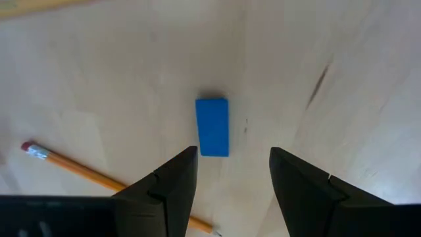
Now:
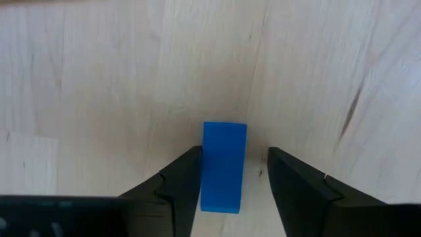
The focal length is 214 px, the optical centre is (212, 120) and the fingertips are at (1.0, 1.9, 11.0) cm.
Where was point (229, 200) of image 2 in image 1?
[221, 149]
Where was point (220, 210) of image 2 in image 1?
[215, 155]
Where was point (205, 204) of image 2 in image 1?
[205, 151]
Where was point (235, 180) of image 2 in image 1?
[223, 138]
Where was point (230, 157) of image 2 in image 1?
[218, 123]
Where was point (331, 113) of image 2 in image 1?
[302, 84]
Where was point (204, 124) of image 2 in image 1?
[195, 101]
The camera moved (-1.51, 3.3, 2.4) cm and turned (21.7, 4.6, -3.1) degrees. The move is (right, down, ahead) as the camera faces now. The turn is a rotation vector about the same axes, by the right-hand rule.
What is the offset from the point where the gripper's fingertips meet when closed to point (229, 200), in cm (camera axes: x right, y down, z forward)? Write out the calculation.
In image 1: (221, 149)
Lens distortion: small
Corrected for the turn = (221, 149) rotated by (-21.7, -4.6, 3.1) degrees = (199, 241)
Parallax in y = 241 - 200 = 41 px
Pixels from centre = 241 - 120 = 121 px
Depth = (focal length * move down - pixels from centre * move ahead) / parallax = (214 * 3.3 - 121 * 2.4) / 41 = (706.2 - 290.4) / 41 = 415.8 / 41 = 10.1 cm
Right of the camera = (x - centre x) * depth / focal length = (229 - 212) * 10.1 / 214 = 0.8 cm
Down from the camera = (y - centre y) * depth / focal length = (200 - 120) * 10.1 / 214 = 3.8 cm
From the fingertips = (right, down, depth) - fingertips = (0.8, 3.8, 10.1) - (1.0, 1.9, 11.0) = (-0.2, 1.9, -0.9) cm
Between the fingers? maybe
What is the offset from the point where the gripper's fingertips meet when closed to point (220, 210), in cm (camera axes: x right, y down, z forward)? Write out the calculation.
In image 1: (215, 155)
Lens distortion: small
Corrected for the turn = (215, 155) rotated by (-21.7, -4.6, 3.1) degrees = (192, 248)
Parallax in y = 248 - 210 = 38 px
Pixels from centre = 248 - 120 = 128 px
Depth = (focal length * move down - pixels from centre * move ahead) / parallax = (214 * 3.3 - 128 * 2.4) / 38 = (706.2 - 307.2) / 38 = 399 / 38 = 10.5 cm
Right of the camera = (x - centre x) * depth / focal length = (220 - 212) * 10.5 / 214 = 0.4 cm
Down from the camera = (y - centre y) * depth / focal length = (210 - 120) * 10.5 / 214 = 4.4 cm
From the fingertips = (right, down, depth) - fingertips = (0.4, 4.4, 10.5) - (1.0, 1.9, 11.0) = (-0.6, 2.5, -0.5) cm
Between the fingers? no
